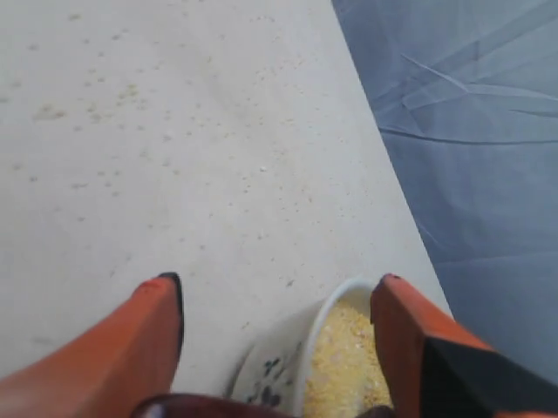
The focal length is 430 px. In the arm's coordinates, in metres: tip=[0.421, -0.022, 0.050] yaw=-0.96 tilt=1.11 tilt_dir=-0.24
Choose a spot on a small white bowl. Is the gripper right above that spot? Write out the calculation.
Small white bowl: at (274, 374)
Going straight down, the gripper lands at: (132, 305)
Gap right in the image ≈ 0.034 m
Gap up in the image ≈ -0.024 m
Image right, in the arm's axes = (cos(yaw), sin(yaw)) = (cos(-0.96), sin(-0.96)) = (0.574, -0.819)
Image up, in the arm's axes = (-sin(yaw), cos(yaw)) = (0.819, 0.574)
Move = gap right * image right + gap up * image up = 0.034 * (0.574, -0.819) + (-0.024) * (0.819, 0.574) = (0.000, -0.042) m
New position = tip + move = (0.421, -0.022) + (0.000, -0.042) = (0.421, -0.064) m
Length of the move = sqrt(0.000^2 + (-0.042)^2) = 0.042 m
Lined up (within 0.02 m)? 0.042 >= 0.02, so no
